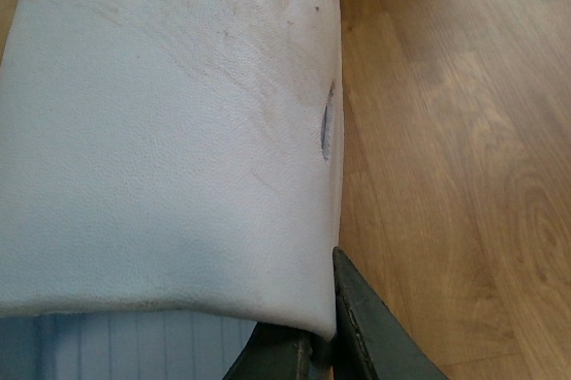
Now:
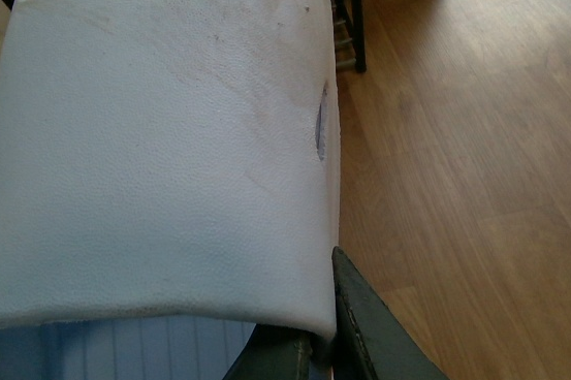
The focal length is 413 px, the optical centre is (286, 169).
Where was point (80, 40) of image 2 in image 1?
moved
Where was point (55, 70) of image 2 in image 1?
moved
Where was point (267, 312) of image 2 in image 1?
moved
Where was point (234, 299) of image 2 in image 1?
moved
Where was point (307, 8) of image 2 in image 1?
moved
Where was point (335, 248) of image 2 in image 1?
on the gripper
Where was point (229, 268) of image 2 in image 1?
moved
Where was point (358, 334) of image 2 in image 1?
on the gripper
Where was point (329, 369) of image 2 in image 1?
on the gripper
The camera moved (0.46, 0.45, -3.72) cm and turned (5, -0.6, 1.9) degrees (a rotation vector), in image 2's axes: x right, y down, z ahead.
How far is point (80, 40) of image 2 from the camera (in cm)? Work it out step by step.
Match in image 1: it moved, so can't triangulate
Estimated depth ~ 8.4 cm
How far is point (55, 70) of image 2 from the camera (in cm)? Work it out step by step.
Match in image 1: it moved, so can't triangulate
Estimated depth ~ 8.2 cm
